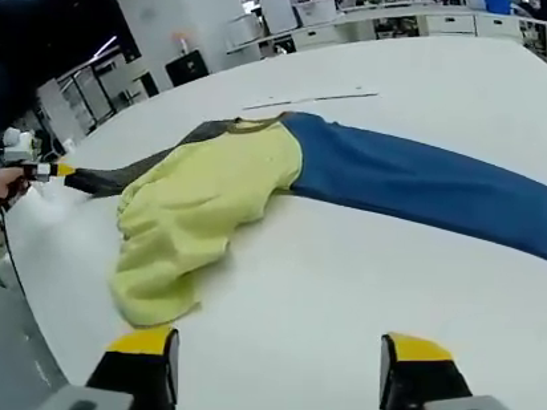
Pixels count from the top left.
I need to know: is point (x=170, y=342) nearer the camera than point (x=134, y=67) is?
yep
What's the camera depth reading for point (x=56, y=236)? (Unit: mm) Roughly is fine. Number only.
448
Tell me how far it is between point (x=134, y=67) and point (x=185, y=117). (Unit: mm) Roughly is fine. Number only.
3032
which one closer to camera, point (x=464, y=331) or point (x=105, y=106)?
point (x=464, y=331)
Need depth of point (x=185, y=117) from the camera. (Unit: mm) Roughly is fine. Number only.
737
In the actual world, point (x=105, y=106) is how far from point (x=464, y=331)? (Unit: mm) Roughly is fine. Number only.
6361
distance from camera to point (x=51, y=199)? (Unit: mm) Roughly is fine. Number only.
691
